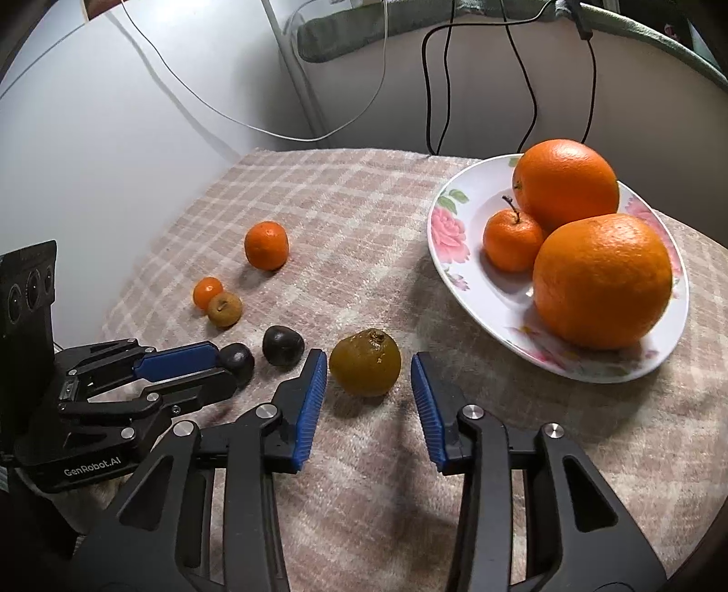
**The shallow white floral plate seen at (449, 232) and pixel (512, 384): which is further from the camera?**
The shallow white floral plate seen at (449, 232).

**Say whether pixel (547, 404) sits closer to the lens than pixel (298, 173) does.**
Yes.

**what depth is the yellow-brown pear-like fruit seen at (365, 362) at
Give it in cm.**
12.1 cm.

